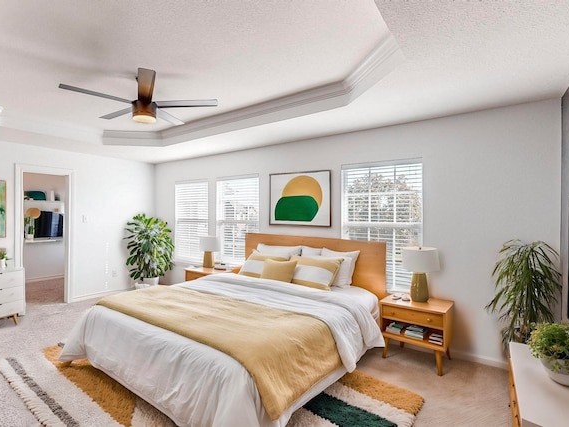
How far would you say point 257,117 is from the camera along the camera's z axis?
3568mm

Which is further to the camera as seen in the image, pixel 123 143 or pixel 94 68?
pixel 123 143

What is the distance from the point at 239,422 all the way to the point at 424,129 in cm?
309

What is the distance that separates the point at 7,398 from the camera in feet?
7.82

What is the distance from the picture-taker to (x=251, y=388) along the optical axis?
177cm

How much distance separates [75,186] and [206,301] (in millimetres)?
3603

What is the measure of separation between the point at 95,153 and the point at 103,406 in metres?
4.11

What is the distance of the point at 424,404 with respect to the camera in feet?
7.88

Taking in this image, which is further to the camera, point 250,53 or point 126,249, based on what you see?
point 126,249

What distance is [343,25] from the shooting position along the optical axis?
2.04 meters

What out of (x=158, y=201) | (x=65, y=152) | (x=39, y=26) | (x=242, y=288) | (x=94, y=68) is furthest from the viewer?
(x=158, y=201)

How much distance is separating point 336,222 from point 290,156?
44.5 inches

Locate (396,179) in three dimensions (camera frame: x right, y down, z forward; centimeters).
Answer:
(122, -37, 357)

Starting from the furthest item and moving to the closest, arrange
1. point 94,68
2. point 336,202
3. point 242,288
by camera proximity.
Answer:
1. point 336,202
2. point 242,288
3. point 94,68

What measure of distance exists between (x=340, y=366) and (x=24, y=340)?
3.40 metres

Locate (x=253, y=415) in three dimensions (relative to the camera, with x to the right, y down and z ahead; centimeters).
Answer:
(-16, 106, 170)

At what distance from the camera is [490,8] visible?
157cm

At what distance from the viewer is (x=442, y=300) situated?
127 inches

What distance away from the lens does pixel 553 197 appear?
2781 mm

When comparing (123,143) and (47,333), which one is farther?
(123,143)

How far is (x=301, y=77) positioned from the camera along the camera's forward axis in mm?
2817

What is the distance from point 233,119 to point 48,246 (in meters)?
5.61

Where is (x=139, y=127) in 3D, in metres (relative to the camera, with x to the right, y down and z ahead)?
(-1.99, -1.18, 4.41)
